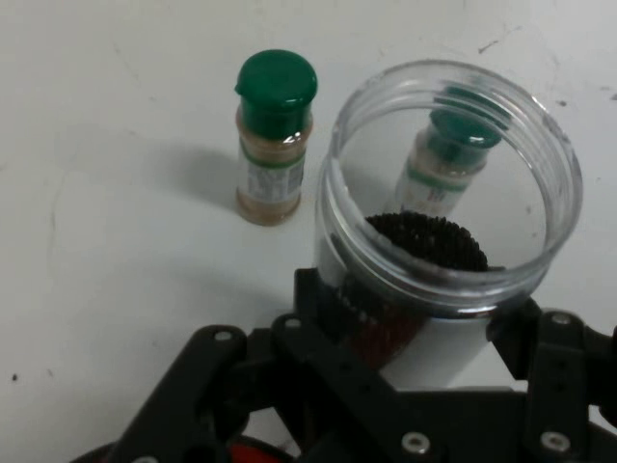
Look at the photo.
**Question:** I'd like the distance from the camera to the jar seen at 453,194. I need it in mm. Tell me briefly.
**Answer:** In this image, the depth of the jar seen at 453,194 is roughly 295 mm.

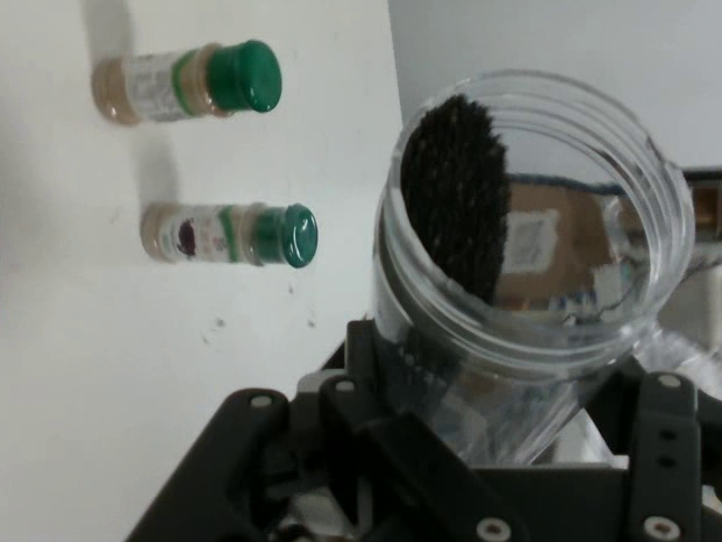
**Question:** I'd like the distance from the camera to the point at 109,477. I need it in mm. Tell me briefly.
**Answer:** In this image, the depth of the point at 109,477 is roughly 405 mm.

